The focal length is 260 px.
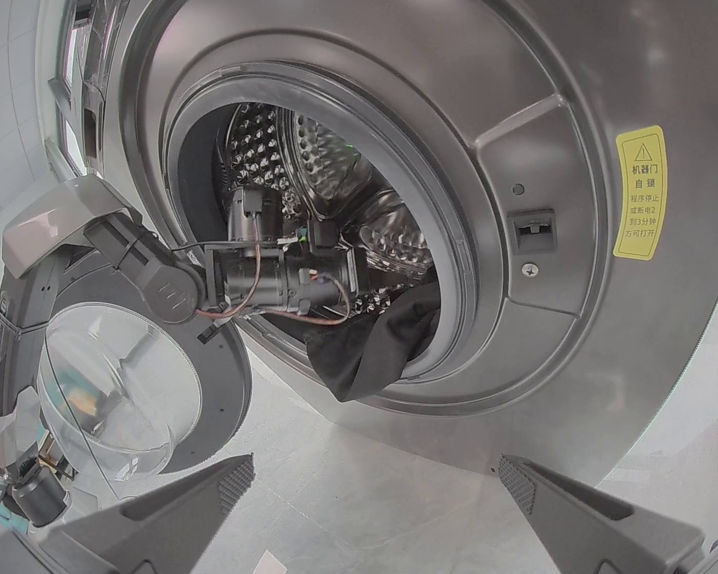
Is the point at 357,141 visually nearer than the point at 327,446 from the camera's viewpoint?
Yes

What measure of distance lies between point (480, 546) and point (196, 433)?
53.0 cm

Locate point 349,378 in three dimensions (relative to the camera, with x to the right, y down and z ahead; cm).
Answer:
(-1.1, 9.9, 27.8)

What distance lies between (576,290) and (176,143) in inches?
11.18

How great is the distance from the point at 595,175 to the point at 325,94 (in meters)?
0.117

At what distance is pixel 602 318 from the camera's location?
102 mm

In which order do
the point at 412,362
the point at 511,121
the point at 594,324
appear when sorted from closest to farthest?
the point at 511,121 → the point at 594,324 → the point at 412,362

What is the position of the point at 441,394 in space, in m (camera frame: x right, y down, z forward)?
(0.084, 0.108, 0.247)

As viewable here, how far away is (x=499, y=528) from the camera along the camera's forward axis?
0.935ft

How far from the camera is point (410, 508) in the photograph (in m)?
0.385

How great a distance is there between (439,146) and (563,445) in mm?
288

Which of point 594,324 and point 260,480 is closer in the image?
point 594,324

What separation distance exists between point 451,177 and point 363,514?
0.587 metres

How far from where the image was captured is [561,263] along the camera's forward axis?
0.343 ft

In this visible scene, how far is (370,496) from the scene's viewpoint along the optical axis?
0.438 m

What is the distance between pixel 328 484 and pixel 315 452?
10.2 centimetres

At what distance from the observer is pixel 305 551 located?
38.2 centimetres

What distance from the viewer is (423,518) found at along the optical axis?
35.9 cm

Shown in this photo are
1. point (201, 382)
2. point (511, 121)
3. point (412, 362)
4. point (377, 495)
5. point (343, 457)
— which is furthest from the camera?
point (343, 457)

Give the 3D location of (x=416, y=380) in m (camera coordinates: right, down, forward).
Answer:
(0.058, 0.093, 0.250)

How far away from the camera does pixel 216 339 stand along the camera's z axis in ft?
1.169

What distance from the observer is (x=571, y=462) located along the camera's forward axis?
207mm

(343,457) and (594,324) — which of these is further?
(343,457)
